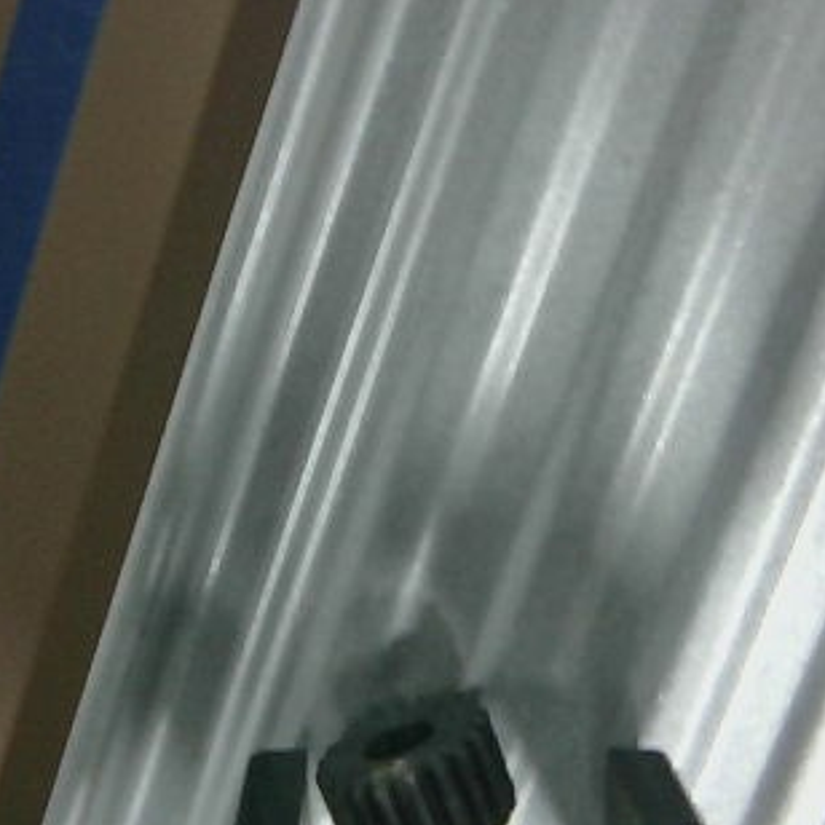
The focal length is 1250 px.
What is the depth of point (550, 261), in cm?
14.8
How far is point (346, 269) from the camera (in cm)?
14.8
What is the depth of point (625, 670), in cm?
15.5
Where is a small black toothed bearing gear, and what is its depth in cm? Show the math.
Position in the image: (416, 780)
Edges: (333, 816), (500, 749)
Size in the image = sqrt((500 - 333)^2 + (816 - 749)^2) = 180 px
Physical size: about 2.0 cm
Depth = focal length * physical size / size in the image = 1250 * 2.0 / 180 = 13.9 cm
